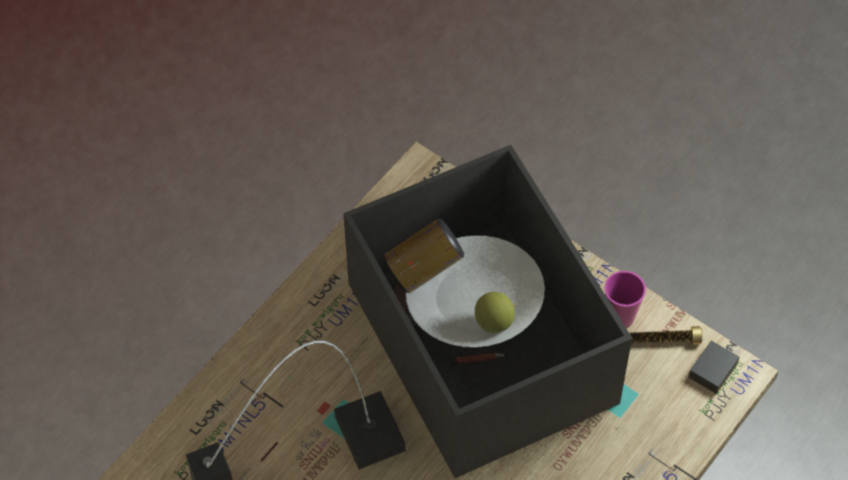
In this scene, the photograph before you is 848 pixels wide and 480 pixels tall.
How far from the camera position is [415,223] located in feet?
10.27

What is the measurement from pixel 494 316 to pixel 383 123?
127.2 cm

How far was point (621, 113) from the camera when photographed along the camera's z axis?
4.15m

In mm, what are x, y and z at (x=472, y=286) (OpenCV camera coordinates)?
(78, 74, 3048)

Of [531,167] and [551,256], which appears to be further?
[531,167]

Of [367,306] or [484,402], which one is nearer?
[484,402]

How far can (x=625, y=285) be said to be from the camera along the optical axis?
10.281 ft

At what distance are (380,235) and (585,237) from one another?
3.158 ft

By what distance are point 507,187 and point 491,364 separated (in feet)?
0.97

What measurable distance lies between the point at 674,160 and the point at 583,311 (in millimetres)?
1113

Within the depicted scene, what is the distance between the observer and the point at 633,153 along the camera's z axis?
4093 millimetres

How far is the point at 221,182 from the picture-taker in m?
4.06

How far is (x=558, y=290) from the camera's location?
123.11 inches

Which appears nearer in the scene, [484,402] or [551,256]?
[484,402]

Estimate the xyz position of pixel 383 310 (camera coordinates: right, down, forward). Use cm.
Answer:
(-6.4, 11.2, 302.3)

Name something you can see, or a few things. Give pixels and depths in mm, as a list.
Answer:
- bolt (669,336): 3126 mm
- can (423,256): 2966 mm

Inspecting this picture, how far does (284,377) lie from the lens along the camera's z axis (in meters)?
3.11

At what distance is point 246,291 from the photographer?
3.91 m
